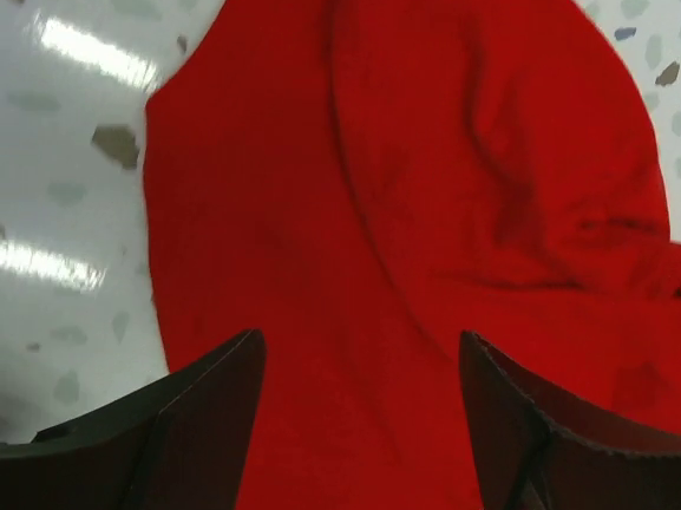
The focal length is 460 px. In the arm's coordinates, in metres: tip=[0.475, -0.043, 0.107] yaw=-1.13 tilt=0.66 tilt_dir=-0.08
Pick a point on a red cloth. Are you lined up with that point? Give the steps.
Red cloth: pixel (407, 161)
Spot straight below the gripper: (302, 266)
Error right in the image ≈ 0.056 m
Error up in the image ≈ 0.050 m
Image right, in the arm's axes = (cos(yaw), sin(yaw)) = (cos(-1.13), sin(-1.13)) = (0.427, -0.904)
Image up, in the arm's axes = (-sin(yaw), cos(yaw)) = (0.904, 0.427)
Move = error right × image right + error up × image up = 0.056 × (0.427, -0.904) + 0.050 × (0.904, 0.427) = (0.069, -0.029) m
Goal = tip + move = (0.475, -0.043) + (0.069, -0.029) = (0.544, -0.072) m
Distance to move = √(0.069² + (-0.029)²) = 0.075 m
Lined up (within 0.02 m)? 0.075 ≥ 0.02, so no
